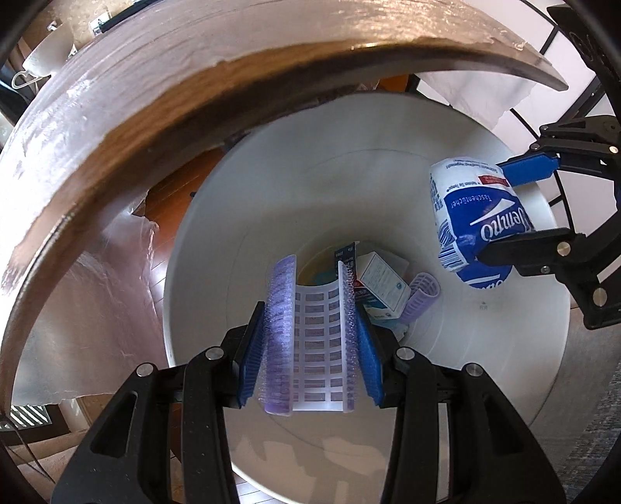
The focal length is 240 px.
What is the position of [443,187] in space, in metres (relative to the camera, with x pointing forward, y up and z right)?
(0.099, 0.032, 0.066)

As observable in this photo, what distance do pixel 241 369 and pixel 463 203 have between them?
11.1cm

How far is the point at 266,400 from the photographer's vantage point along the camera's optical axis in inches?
2.84

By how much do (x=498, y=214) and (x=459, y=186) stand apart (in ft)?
0.077

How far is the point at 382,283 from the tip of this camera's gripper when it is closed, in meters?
0.158

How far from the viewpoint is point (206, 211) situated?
0.097 metres

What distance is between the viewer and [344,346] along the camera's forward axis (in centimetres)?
8.7

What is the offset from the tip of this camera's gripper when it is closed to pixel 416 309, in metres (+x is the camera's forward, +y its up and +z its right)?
(0.147, -0.037, 0.139)

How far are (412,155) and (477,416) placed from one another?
16.9cm

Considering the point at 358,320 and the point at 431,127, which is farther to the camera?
the point at 431,127

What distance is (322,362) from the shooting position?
0.276ft

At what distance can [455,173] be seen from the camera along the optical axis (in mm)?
96

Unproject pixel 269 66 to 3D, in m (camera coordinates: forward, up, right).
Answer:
(0.039, 0.040, -0.008)

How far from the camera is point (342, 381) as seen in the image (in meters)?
0.077

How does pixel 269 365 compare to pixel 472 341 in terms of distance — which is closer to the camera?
pixel 269 365

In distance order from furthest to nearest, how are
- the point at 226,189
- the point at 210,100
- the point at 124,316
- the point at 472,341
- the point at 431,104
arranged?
the point at 124,316, the point at 472,341, the point at 431,104, the point at 226,189, the point at 210,100

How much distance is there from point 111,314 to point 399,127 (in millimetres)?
506

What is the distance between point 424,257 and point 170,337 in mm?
266

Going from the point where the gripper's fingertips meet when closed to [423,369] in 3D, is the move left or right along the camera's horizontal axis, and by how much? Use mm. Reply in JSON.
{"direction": "right", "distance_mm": 37}

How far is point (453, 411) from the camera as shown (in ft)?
0.176

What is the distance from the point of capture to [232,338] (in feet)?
0.272

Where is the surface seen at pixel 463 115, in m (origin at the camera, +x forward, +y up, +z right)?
(0.123, 0.100, 0.112)

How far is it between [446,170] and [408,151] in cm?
6.3

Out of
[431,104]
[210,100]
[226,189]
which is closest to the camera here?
[210,100]

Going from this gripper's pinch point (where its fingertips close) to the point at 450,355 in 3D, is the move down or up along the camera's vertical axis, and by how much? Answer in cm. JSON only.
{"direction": "down", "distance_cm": 8.2}

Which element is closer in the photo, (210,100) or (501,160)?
(210,100)

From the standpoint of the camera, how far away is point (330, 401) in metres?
0.073
